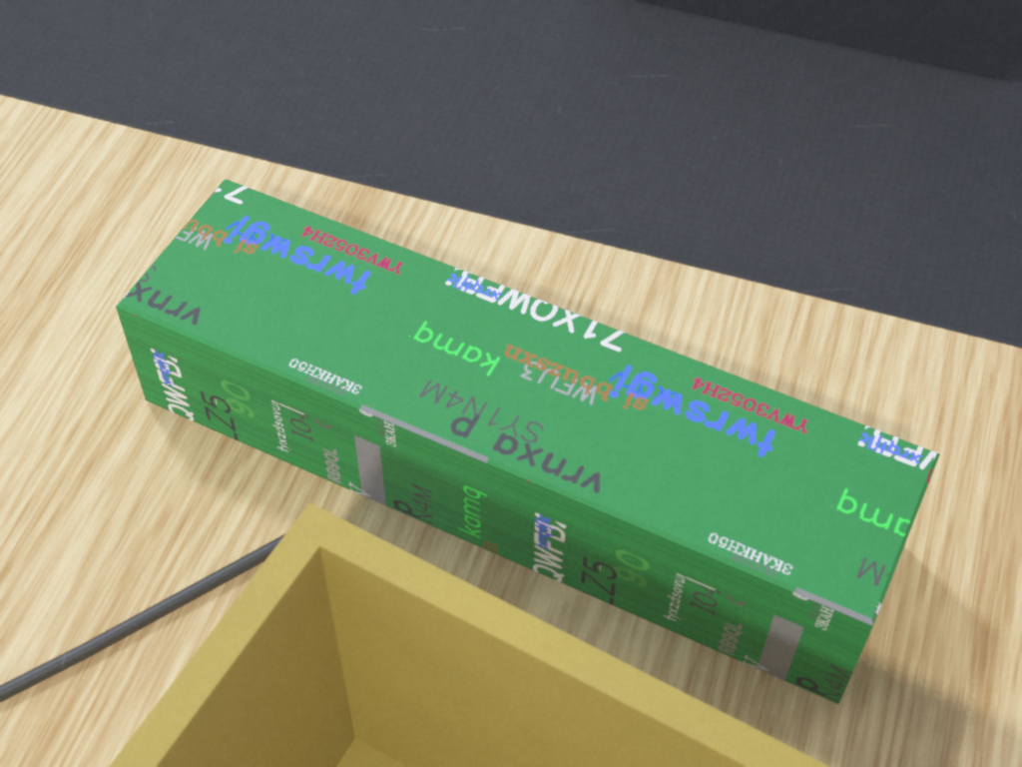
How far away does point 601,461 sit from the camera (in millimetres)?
309

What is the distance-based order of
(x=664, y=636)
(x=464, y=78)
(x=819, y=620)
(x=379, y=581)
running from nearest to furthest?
(x=379, y=581), (x=819, y=620), (x=664, y=636), (x=464, y=78)

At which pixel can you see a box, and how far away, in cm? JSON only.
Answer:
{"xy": [532, 432], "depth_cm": 31.4}

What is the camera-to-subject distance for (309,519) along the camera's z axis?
0.249 meters

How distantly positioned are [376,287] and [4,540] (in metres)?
0.104

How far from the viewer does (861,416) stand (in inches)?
14.30

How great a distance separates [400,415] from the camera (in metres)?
0.316

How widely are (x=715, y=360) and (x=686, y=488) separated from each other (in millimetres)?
75

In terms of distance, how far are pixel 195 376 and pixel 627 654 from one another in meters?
0.117

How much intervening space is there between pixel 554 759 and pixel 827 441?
0.313 ft

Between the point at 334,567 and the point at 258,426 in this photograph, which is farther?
the point at 258,426

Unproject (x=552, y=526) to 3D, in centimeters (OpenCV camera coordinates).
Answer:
(0.9, 3.1, 31.7)

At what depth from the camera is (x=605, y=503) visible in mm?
303

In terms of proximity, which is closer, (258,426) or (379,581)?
(379,581)

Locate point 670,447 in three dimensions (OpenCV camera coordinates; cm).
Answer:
(3.4, 1.4, 31.2)

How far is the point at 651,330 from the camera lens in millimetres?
379

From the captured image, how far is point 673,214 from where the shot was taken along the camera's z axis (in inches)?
58.36

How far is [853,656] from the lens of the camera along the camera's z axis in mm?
300
